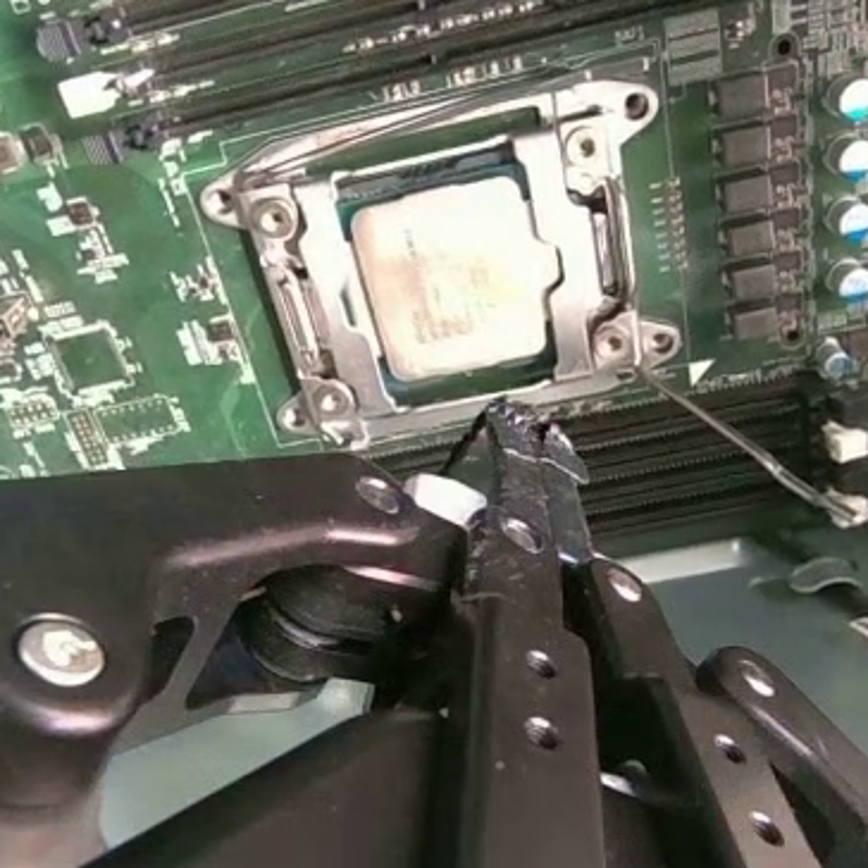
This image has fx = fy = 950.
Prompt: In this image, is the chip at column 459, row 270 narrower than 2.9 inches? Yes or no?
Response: yes

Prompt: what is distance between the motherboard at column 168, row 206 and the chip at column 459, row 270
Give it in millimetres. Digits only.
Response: 68

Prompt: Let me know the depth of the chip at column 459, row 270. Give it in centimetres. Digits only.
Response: 21.5

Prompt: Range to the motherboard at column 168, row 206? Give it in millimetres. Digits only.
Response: 214

